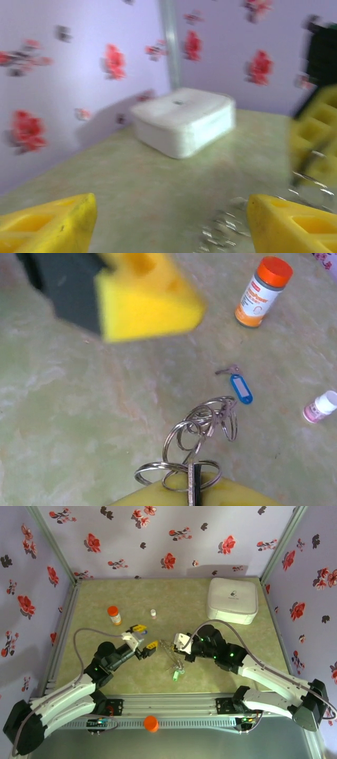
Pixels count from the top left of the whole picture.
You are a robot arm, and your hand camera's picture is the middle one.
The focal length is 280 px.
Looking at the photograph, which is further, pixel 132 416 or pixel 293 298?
pixel 293 298

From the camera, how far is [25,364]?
0.34m

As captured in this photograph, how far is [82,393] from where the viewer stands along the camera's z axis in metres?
0.34

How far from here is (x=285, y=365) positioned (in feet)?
1.45

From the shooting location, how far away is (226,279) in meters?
0.54

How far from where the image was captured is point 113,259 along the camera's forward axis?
8.8cm

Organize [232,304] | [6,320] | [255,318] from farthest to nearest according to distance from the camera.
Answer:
1. [232,304]
2. [255,318]
3. [6,320]

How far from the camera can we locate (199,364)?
0.40 metres

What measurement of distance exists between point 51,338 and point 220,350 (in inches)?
9.57

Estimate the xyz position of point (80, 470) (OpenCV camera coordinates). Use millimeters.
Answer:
(-91, 94, 289)

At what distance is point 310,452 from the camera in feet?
1.18

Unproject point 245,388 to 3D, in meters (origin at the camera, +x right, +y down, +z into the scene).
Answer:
(0.112, 0.013, 0.391)

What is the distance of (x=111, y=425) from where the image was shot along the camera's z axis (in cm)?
32.4

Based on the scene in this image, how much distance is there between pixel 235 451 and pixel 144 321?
27.7cm

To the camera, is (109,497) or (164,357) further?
(164,357)

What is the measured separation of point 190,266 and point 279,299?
194 millimetres

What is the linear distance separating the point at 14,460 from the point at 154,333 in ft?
0.82

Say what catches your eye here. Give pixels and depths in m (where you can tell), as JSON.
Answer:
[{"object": "keyring", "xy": [197, 430]}, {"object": "orange-capped bottle", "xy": [263, 292], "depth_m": 0.411}]
